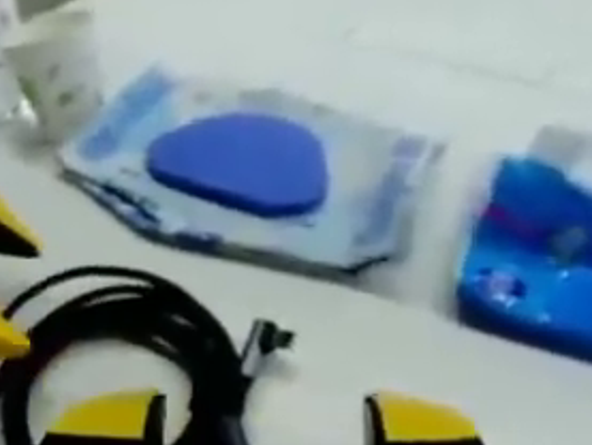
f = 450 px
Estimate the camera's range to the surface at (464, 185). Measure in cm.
24.5 centimeters

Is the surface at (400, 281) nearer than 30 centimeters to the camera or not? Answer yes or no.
yes

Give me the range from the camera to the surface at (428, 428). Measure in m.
0.088 meters

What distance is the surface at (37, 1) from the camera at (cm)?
354.3 centimeters

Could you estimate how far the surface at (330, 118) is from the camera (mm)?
277 millimeters

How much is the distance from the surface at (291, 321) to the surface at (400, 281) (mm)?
52 millimeters

